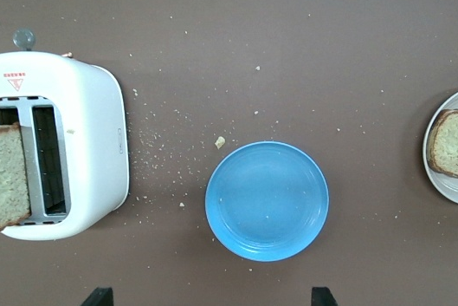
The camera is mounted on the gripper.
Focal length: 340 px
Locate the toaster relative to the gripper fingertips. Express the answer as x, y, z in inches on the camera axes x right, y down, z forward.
-7.1, -5.3, 8.3
